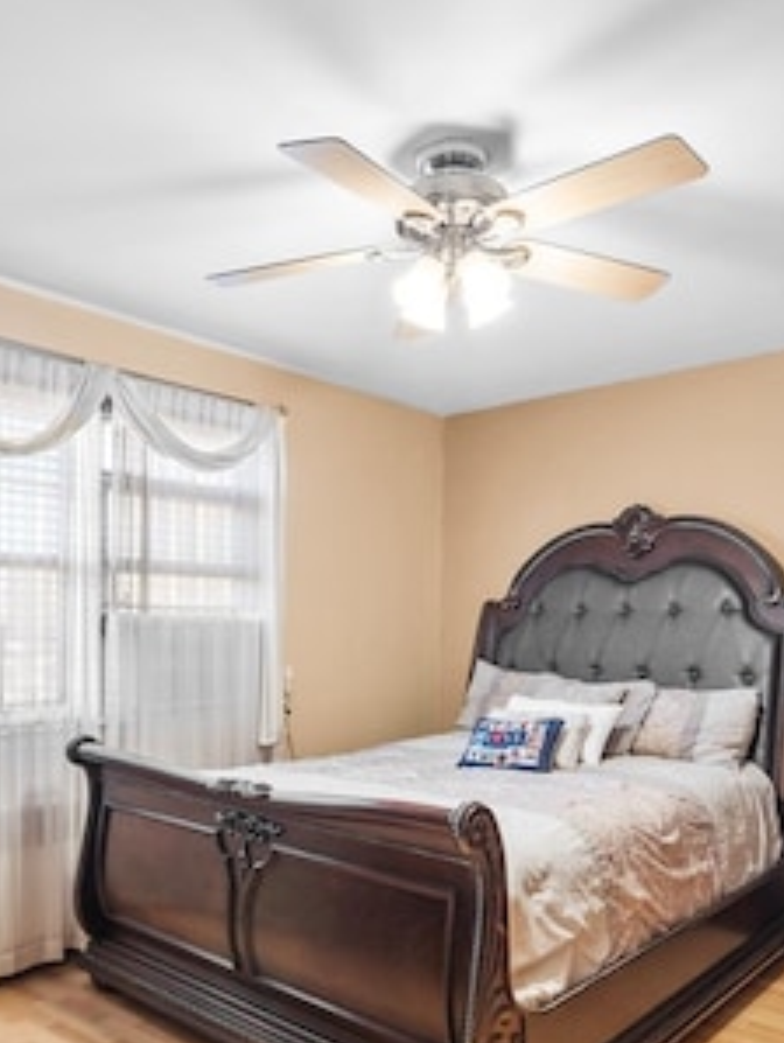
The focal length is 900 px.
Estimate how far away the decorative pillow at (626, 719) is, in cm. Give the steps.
Endpoints: (624, 681), (624, 753)
Real size ~ 31.7 cm
Size in the image = 753 - 681 = 72 px
Depth = focal length * real size / size in the image = 900 * 31.7 / 72 = 396.2 cm
